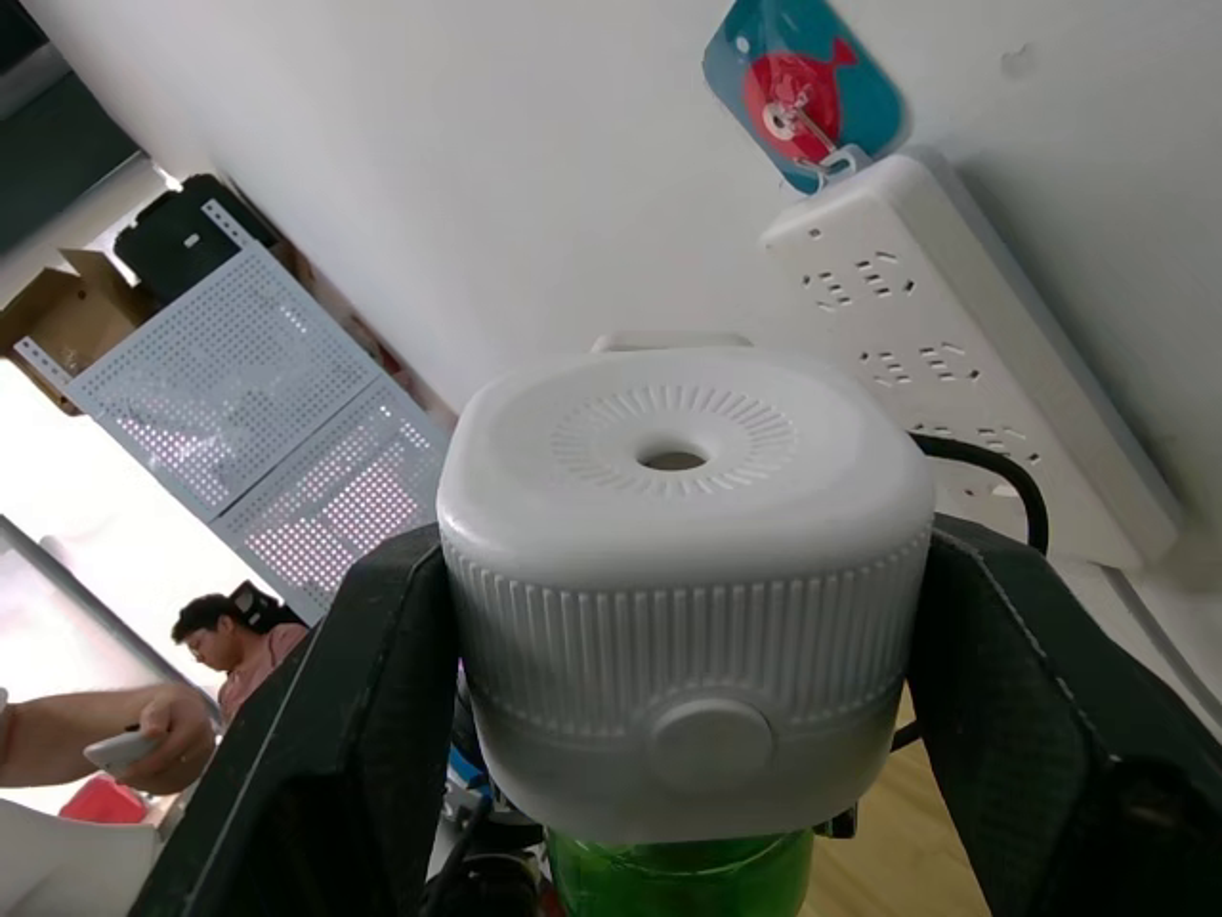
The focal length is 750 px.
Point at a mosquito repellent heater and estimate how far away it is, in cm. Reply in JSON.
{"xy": [688, 575], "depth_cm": 7.1}
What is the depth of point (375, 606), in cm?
7.4
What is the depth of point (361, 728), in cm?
6.1
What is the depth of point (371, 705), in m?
0.063
